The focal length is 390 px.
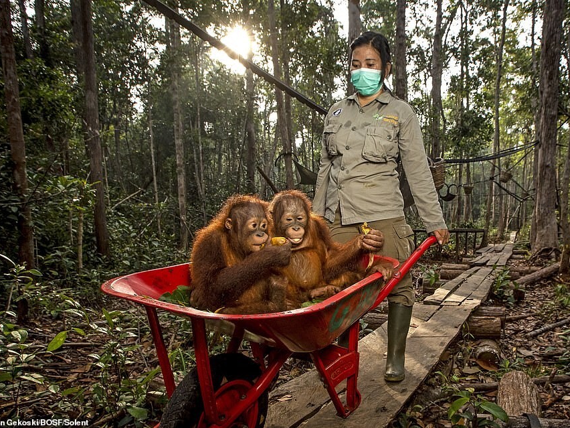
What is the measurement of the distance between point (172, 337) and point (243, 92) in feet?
66.0

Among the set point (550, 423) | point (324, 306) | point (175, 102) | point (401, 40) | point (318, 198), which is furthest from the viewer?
point (175, 102)

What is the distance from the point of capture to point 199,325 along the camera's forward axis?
1.47 m

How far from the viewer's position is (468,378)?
3.11 m

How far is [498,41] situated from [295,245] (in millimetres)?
23163

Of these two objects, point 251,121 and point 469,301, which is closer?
point 469,301

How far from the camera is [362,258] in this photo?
6.78 ft

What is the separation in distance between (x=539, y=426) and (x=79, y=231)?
545 cm

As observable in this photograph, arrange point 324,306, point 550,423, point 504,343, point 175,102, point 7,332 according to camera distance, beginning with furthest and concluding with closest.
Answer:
point 175,102
point 504,343
point 7,332
point 550,423
point 324,306

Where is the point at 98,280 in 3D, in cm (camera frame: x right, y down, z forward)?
(-258, 92, 545)

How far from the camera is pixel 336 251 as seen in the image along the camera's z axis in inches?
84.6

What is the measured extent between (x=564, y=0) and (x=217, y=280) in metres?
9.41

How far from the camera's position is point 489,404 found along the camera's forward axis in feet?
5.77

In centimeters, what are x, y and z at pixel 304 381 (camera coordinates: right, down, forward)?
(13, 113, 263)

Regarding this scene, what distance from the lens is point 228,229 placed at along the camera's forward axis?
1.94 m

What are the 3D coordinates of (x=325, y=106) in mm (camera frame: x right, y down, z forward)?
(1995, -5254, 19092)

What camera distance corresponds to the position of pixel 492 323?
375 cm

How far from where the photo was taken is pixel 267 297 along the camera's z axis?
1.76 metres

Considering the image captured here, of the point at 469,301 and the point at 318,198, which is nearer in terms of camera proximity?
the point at 318,198

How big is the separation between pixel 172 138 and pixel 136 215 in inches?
459

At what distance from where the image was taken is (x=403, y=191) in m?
3.84

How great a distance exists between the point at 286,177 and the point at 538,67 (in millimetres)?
12384

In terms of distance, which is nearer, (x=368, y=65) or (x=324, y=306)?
(x=324, y=306)
